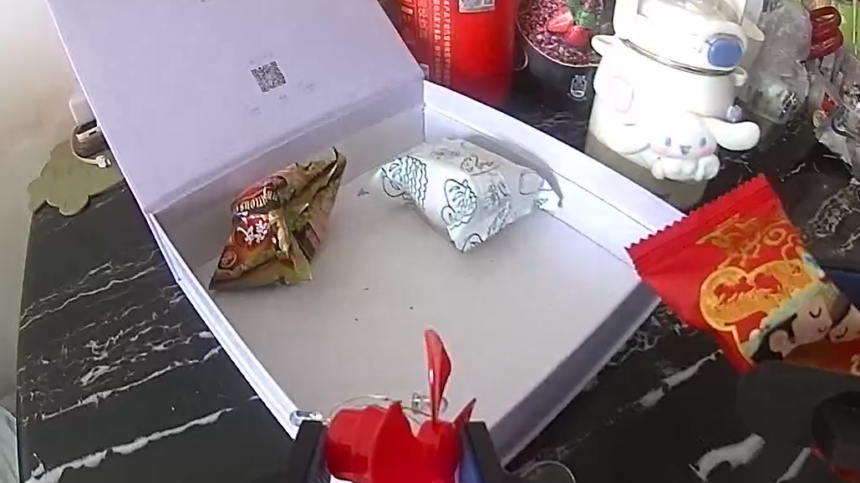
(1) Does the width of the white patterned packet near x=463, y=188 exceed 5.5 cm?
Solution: Yes
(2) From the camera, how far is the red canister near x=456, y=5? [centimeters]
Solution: 34.8
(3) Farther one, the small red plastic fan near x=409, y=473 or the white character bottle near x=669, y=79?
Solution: white character bottle
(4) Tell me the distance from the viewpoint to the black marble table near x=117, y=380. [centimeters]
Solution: 27.1
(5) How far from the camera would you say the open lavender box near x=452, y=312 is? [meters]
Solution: 0.286
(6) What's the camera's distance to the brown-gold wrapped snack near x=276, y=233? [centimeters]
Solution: 26.9
